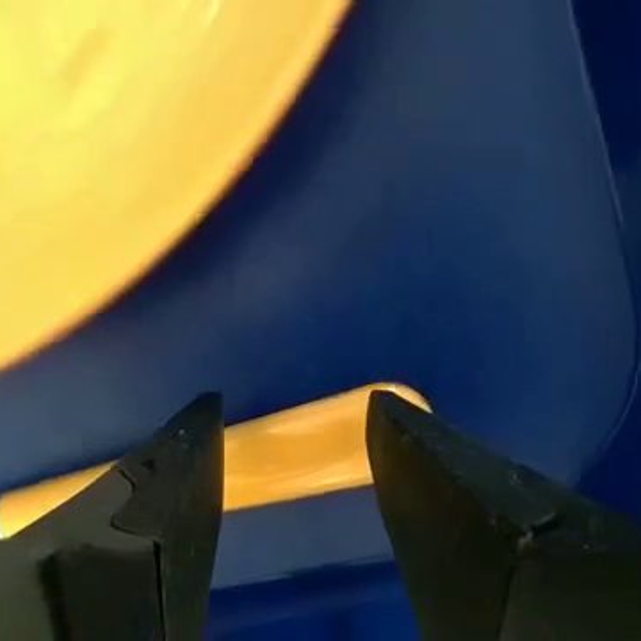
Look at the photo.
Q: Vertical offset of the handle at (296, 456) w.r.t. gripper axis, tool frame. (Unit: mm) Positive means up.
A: -21
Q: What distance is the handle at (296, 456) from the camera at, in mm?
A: 138
